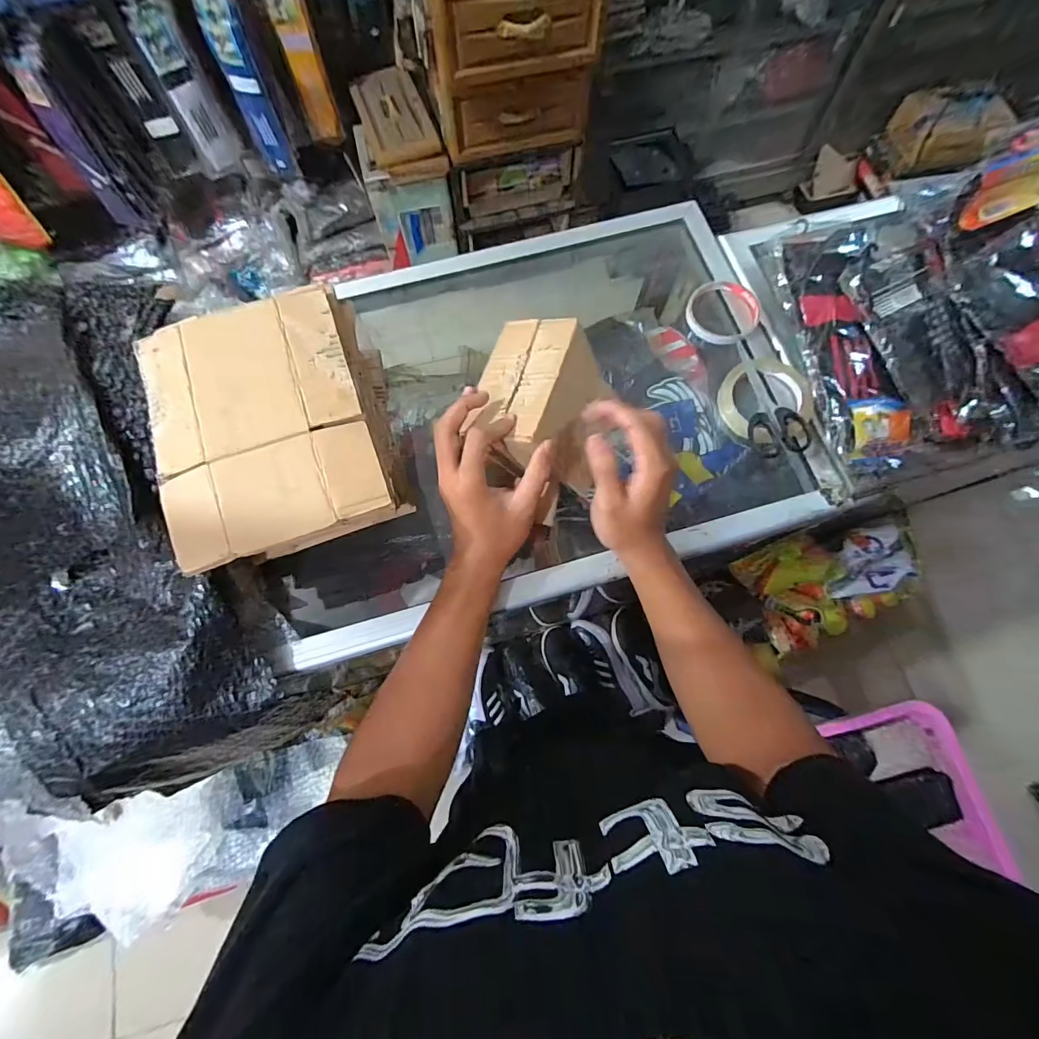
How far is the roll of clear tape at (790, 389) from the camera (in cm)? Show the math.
Edges: (717, 412), (808, 384)
True span ≈ 10.6 cm
Span in the image = sqrt((808 - 717)^2 + (412 - 384)^2) = 95 px
Focal length ≈ 460 px
Depth = focal length * true span / span in the image = 460 * 10.6 / 95 = 51.3 cm
